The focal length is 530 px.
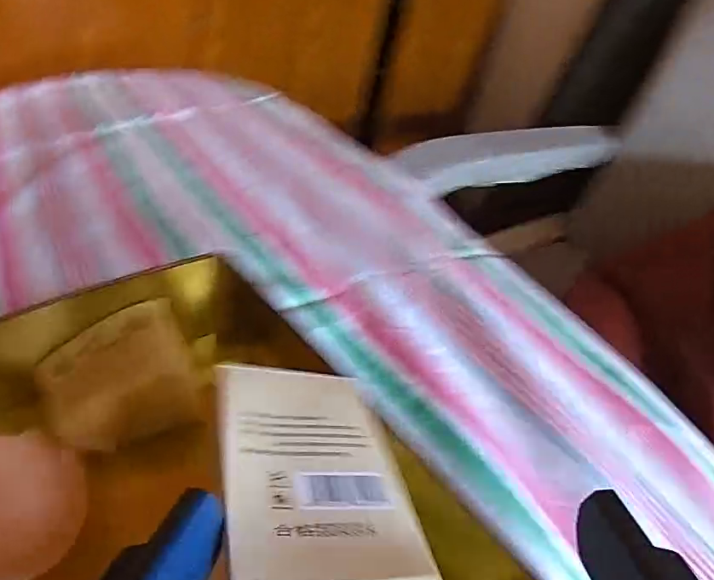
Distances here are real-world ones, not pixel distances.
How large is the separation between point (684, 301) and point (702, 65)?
429 millimetres

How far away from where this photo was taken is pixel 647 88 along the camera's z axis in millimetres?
702

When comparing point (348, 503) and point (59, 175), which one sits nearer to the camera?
point (348, 503)

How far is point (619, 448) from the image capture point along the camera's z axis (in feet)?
0.808

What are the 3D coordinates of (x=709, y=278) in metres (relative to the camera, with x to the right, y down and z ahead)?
(0.384, -0.023, 0.483)

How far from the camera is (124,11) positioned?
641 millimetres

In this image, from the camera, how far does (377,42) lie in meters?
0.974

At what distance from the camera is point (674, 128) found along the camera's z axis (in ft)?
2.217

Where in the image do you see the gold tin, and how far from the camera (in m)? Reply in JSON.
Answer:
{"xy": [5, 363], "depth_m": 0.196}

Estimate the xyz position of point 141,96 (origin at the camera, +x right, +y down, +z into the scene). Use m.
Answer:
(-0.248, -0.226, 0.538)

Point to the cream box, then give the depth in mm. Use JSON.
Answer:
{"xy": [318, 519], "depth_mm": 109}

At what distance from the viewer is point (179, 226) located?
0.346 m

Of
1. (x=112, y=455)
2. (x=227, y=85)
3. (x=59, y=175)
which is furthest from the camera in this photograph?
(x=227, y=85)

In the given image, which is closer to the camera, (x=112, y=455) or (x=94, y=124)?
(x=112, y=455)

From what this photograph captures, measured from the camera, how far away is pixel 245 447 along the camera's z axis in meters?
0.127

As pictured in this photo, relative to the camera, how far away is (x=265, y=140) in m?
0.476

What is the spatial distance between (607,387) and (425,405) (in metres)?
0.117

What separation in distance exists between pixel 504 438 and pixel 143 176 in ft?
1.096

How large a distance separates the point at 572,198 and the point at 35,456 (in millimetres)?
860
